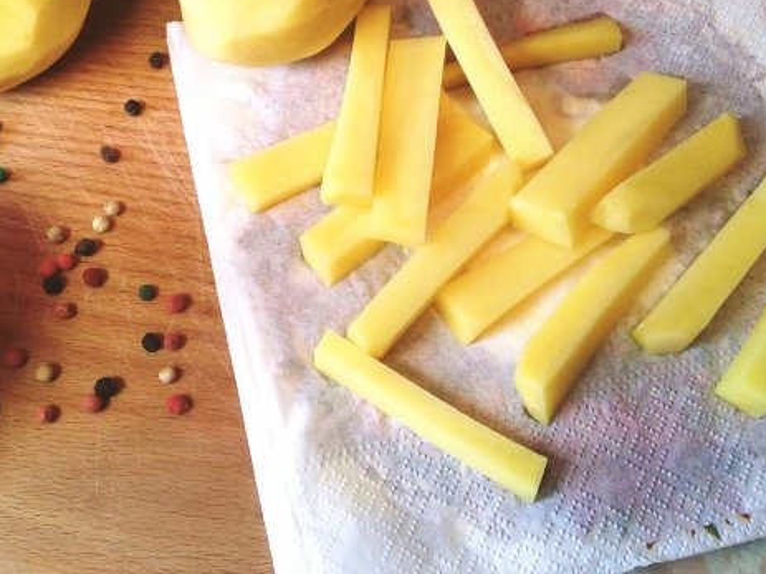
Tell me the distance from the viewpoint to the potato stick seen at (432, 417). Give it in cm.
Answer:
36.0cm, roughly.
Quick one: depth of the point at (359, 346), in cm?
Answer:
37.3cm.
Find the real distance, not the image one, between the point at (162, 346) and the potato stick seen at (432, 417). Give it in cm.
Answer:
Close to 7.7cm.
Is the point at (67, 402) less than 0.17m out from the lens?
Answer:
no
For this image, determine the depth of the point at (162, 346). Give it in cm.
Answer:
Close to 39.7cm.
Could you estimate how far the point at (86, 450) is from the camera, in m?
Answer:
About 0.385m.
